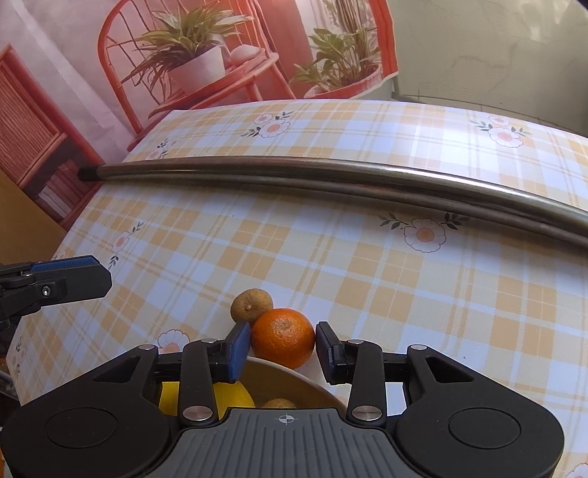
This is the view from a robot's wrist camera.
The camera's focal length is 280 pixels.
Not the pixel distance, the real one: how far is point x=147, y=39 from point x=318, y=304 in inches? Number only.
26.1
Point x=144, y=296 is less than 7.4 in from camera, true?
No
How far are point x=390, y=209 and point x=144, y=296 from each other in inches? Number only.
8.9
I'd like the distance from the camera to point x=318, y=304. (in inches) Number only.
7.3
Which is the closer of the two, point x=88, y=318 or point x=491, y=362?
point x=491, y=362
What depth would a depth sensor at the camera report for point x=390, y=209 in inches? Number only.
8.4
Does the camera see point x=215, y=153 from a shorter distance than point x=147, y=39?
Yes
